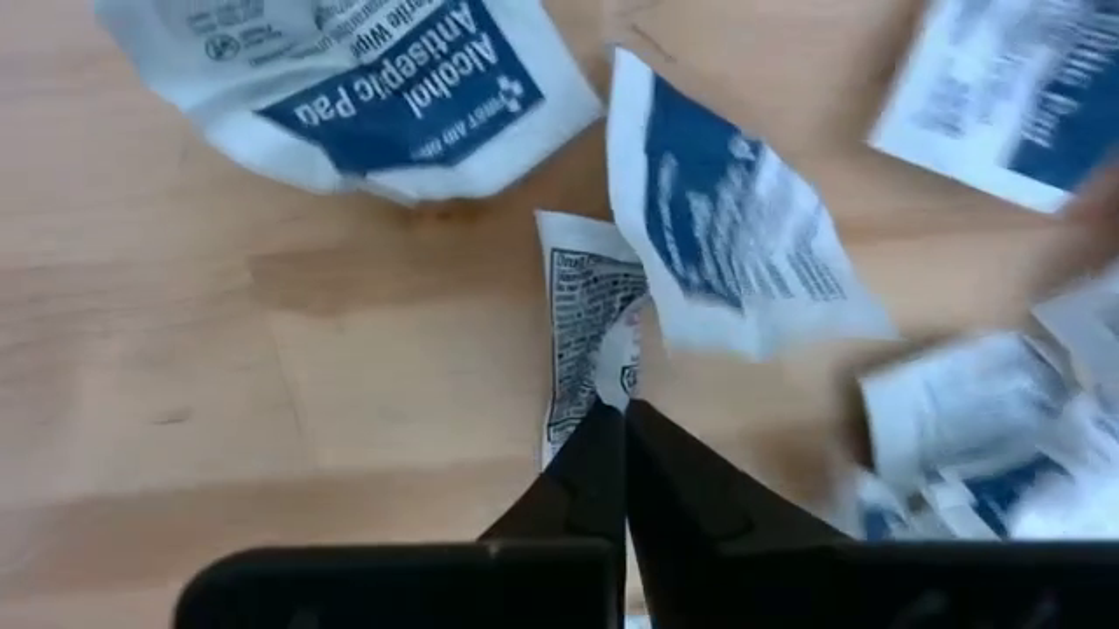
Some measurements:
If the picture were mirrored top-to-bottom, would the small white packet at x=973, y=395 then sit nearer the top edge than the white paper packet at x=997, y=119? Yes
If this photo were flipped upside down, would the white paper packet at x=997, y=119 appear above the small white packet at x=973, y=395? No
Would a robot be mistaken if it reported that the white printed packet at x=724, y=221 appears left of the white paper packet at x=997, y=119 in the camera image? No
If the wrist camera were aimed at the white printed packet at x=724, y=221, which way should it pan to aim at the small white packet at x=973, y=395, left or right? Right
